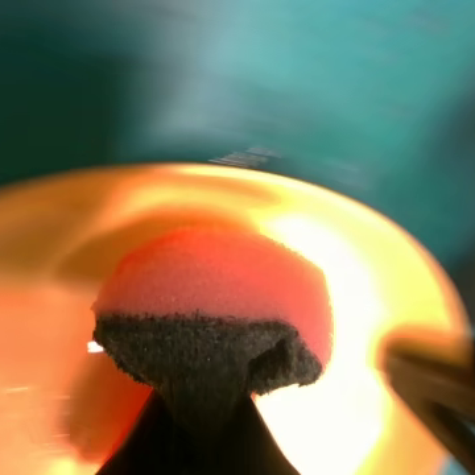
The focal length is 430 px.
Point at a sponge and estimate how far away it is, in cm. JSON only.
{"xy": [213, 308], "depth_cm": 7.5}
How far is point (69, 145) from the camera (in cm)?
8.9
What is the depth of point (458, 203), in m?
0.120
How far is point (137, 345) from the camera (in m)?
0.073
